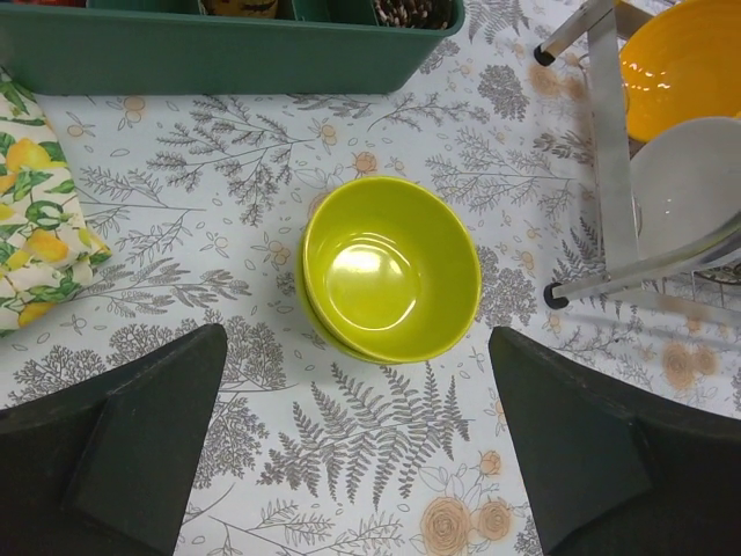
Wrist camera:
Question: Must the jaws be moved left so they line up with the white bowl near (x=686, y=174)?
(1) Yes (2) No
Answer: (2)

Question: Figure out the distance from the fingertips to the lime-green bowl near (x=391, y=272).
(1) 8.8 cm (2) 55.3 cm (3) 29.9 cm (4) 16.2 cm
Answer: (4)

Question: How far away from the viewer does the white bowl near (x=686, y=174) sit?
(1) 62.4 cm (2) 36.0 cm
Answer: (2)

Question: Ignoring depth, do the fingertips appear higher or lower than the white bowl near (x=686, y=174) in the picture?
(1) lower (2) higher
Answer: (1)

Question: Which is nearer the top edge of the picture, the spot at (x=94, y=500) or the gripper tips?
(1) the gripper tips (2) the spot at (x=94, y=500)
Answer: (1)

